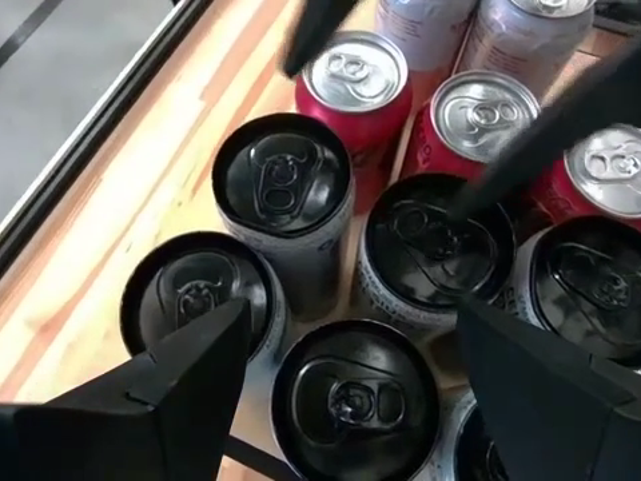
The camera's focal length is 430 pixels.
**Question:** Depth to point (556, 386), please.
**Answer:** 0.068 metres or so.

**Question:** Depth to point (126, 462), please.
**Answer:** 0.051 metres or so.

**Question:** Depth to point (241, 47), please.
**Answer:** 0.577 metres or so.

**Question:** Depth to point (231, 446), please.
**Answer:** 0.245 metres or so.

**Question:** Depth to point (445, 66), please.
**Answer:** 0.297 metres or so.

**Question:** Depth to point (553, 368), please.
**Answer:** 0.069 metres or so.

